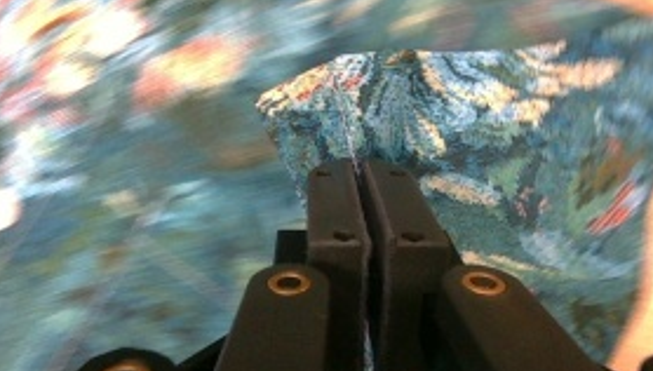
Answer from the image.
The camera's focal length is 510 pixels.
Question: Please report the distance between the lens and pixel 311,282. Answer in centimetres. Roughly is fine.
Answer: Close to 7 cm.

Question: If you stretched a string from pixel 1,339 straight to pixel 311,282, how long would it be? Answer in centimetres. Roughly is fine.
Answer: About 12 cm.

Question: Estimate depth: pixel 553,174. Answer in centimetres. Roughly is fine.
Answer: 13 cm.

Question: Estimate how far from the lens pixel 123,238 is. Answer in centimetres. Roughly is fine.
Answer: Maybe 15 cm.

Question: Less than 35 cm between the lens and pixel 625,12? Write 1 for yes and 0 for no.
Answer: 1

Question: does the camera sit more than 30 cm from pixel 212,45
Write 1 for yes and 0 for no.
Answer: 0

